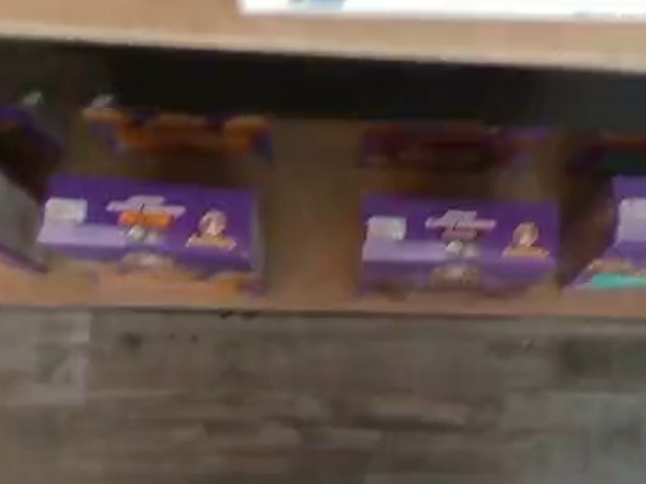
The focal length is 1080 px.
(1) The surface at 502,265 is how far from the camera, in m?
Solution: Approx. 0.759 meters.
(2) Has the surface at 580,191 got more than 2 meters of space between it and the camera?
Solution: No.
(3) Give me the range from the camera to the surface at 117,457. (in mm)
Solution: Approx. 1000 millimeters.
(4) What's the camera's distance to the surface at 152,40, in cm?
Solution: Approx. 30.1 centimeters.
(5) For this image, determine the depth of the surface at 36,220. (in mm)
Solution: Approx. 908 millimeters.
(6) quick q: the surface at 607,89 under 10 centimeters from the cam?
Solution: No.
